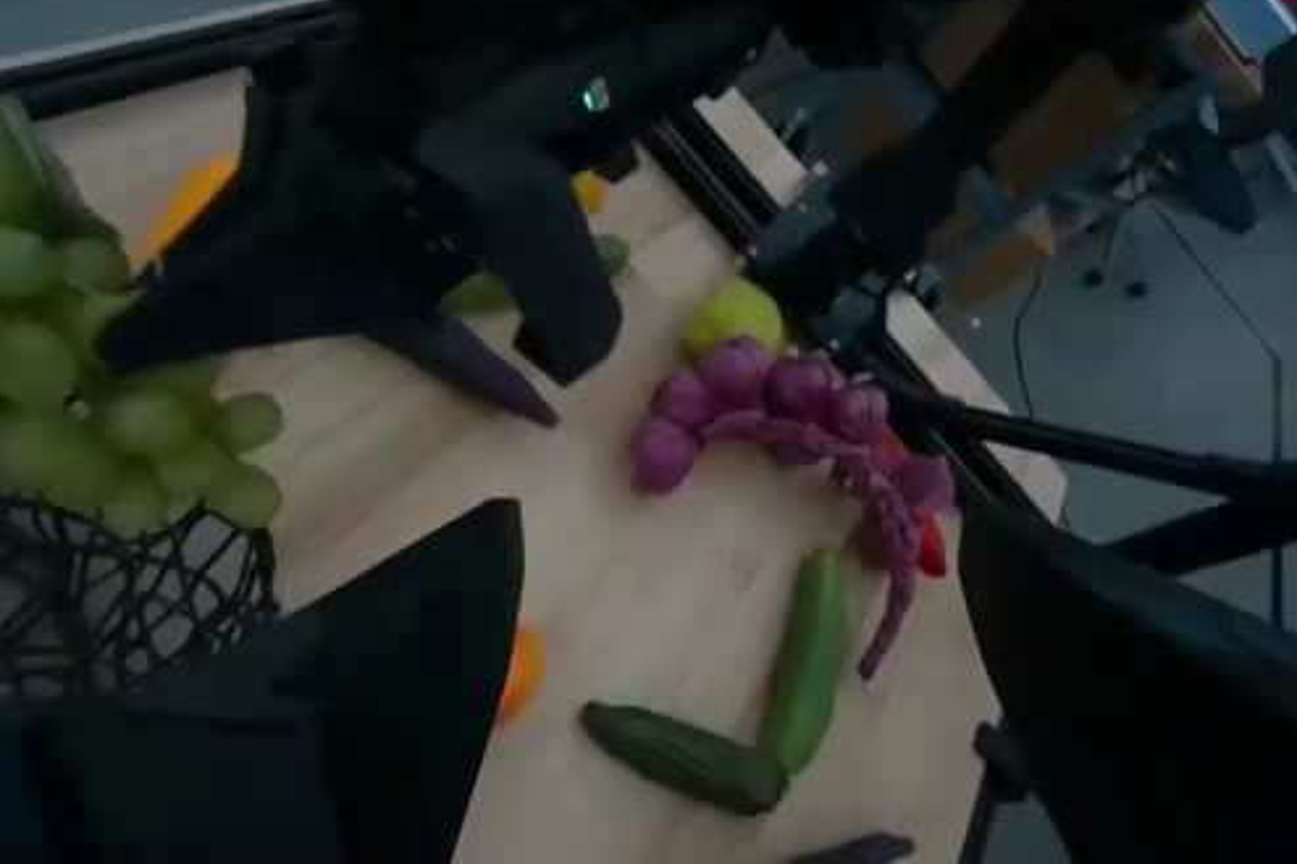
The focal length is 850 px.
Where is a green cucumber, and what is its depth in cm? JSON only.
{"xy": [715, 770], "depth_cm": 48.8}
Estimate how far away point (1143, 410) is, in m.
3.35
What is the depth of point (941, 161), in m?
0.61
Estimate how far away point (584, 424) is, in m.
0.58
